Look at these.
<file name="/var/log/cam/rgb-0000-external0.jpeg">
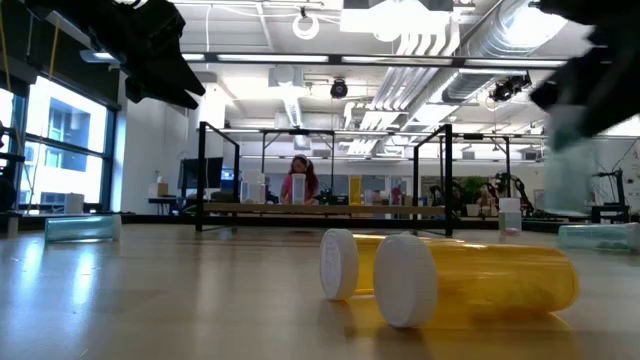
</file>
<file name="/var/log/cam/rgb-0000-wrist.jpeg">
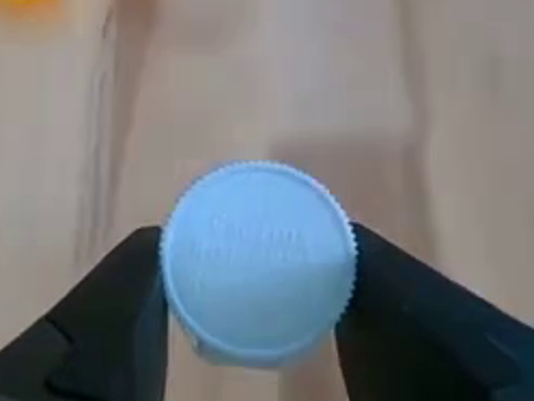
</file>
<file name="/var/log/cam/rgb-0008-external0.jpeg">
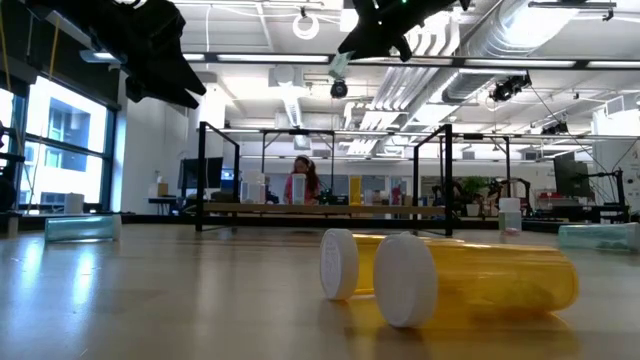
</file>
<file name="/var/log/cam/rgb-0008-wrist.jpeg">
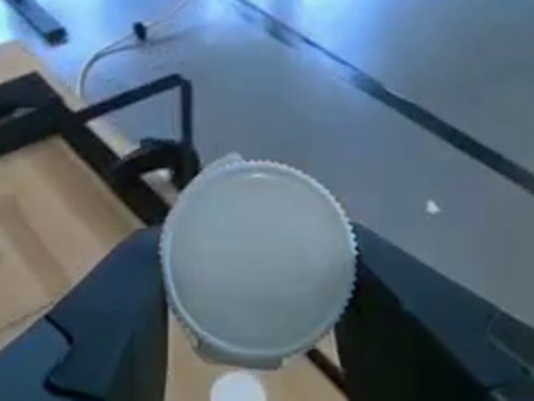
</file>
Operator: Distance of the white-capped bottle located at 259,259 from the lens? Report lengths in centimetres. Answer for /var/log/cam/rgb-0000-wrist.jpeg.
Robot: About 8.8 centimeters from the camera.
